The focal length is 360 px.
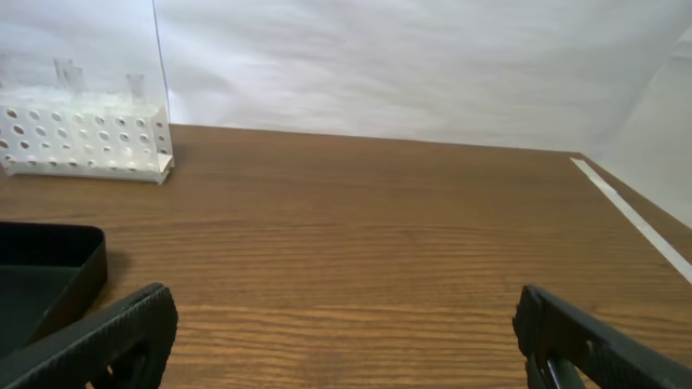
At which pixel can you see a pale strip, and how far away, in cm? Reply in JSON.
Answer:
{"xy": [634, 216], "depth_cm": 51.4}

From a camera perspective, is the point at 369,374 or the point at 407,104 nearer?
the point at 369,374

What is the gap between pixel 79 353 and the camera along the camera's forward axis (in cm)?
6.6

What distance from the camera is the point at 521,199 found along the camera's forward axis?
0.518 meters

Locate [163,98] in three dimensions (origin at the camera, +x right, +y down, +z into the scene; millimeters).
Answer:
(-292, -160, 570)

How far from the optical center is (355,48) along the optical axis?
55.6 cm

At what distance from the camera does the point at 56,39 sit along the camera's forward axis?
19.97 inches

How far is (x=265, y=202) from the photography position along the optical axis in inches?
17.14

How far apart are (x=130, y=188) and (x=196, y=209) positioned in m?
0.092

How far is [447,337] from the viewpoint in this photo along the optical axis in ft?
0.982

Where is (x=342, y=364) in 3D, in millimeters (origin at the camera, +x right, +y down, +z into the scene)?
(-2, 126, 267)

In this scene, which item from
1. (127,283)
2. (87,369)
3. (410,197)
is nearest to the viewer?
(87,369)

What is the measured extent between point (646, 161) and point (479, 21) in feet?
1.338

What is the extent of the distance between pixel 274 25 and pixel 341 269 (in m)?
0.386

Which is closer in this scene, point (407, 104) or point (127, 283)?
point (127, 283)

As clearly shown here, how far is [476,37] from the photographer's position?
56.3 cm

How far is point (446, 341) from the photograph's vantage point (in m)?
0.295

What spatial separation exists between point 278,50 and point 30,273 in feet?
1.374
